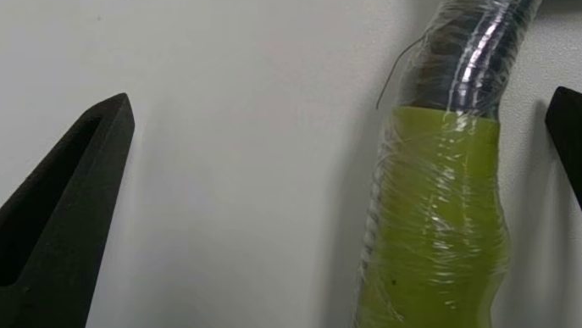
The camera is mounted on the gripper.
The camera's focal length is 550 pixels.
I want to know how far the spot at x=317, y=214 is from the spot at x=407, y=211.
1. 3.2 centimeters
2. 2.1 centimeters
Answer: 1.
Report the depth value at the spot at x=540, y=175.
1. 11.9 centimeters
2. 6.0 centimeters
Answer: 1.
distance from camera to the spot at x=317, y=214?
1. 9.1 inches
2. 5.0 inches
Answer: 2.
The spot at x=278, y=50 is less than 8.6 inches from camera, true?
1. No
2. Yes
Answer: 2.
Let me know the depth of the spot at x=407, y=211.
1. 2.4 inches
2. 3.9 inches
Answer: 2.
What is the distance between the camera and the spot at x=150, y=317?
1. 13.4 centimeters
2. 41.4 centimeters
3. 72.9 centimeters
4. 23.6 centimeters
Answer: 1.
